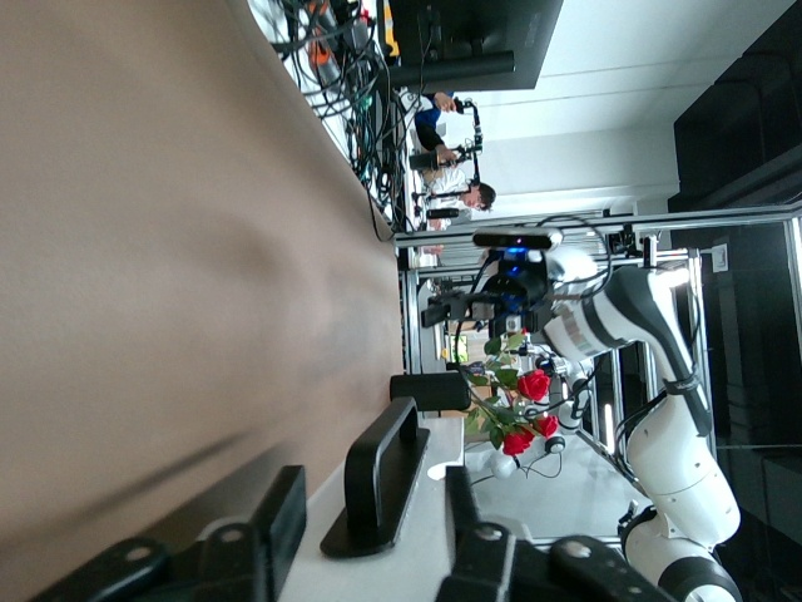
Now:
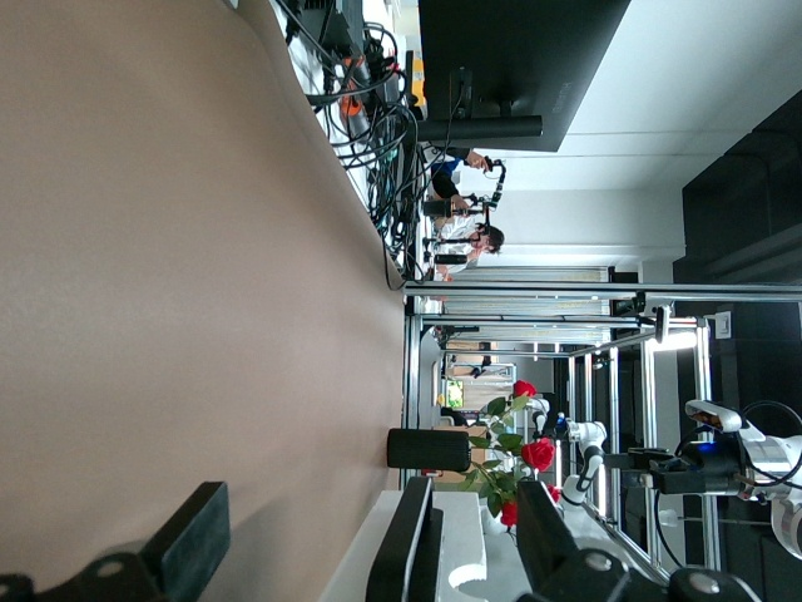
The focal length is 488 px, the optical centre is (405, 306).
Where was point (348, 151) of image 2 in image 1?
[321, 99]
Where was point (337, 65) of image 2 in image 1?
[301, 11]
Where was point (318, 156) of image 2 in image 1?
[291, 104]
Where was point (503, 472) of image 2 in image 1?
[502, 407]
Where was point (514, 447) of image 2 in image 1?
[510, 381]
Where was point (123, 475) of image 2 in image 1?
[135, 382]
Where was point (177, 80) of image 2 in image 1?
[140, 26]
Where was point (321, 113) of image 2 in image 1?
[289, 61]
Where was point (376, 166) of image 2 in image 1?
[352, 115]
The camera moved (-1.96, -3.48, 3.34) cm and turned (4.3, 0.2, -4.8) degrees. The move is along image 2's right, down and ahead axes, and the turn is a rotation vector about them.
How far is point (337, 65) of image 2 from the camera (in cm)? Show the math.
Match in image 1: (301, 11)
Lens distortion: small
With the camera's turn undone = (301, 11) rotated by (-4.3, -0.2, 4.8) degrees = (326, 51)
Shift in y = 51 - 65 = -14 px
Pixels from centre = 51 - 306 = -255 px
Depth = (focal length × move down - pixels from centre × move ahead) / shift = (488 × (-3.48) - (-255) × 3.34) / (-14) = (-1698.24 - (-851.7)) / (-14) = -846.54 / (-14) = 60.5 cm
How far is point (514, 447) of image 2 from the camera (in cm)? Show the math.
Match in image 1: (510, 381)
Lens distortion: small
With the camera's turn undone = (510, 381) rotated by (-4.3, -0.2, 4.8) degrees = (502, 428)
Shift in y = 428 - 447 = -19 px
Pixels from centre = 428 - 306 = 122 px
Depth = (focal length × move down - pixels from centre × move ahead) / shift = (488 × (-3.48) - 122 × 3.34) / (-19) = (-1698.24 - 407.48) / (-19) = -2105.72 / (-19) = 110.8 cm
